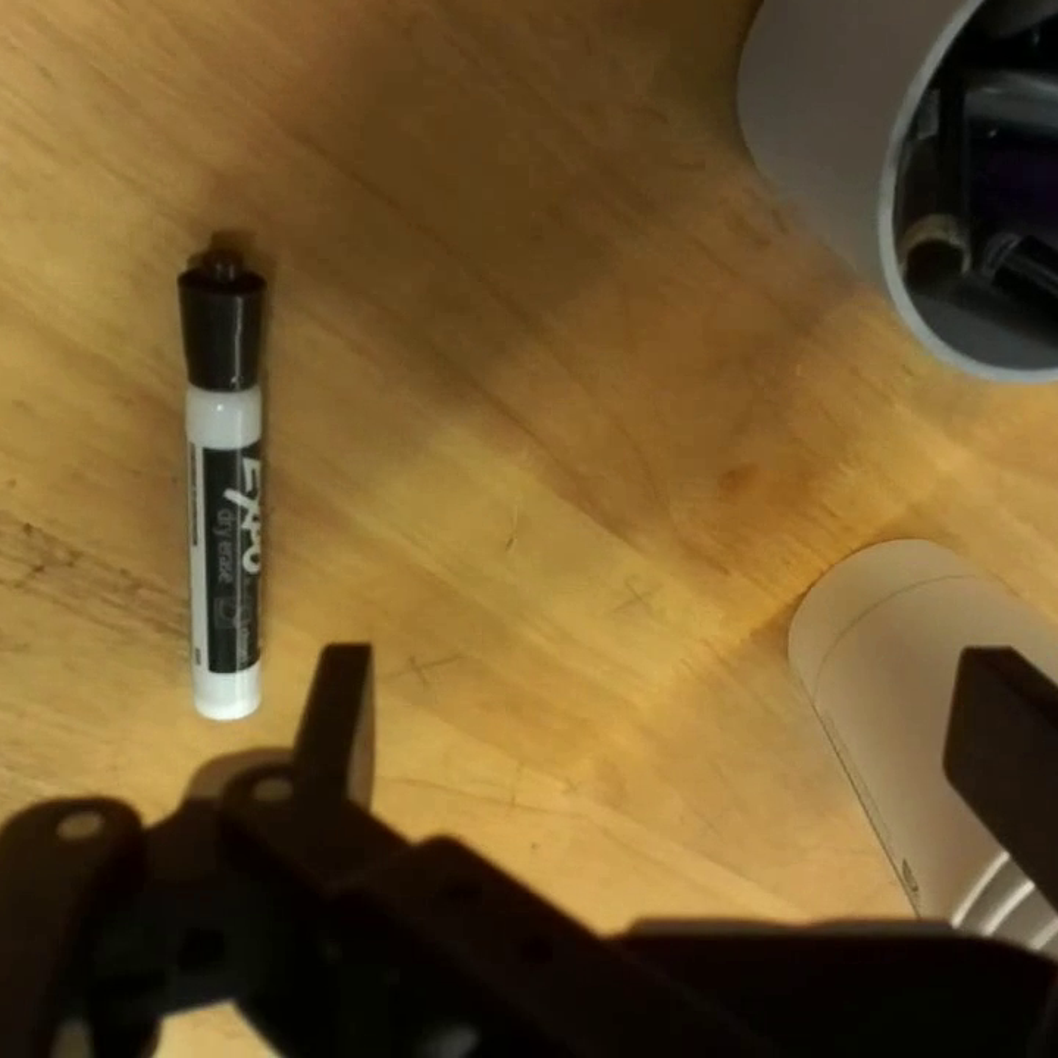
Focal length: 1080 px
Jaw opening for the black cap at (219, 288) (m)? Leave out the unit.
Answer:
0.016
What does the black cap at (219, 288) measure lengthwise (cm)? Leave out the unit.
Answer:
2.9
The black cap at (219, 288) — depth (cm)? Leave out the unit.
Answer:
22.4
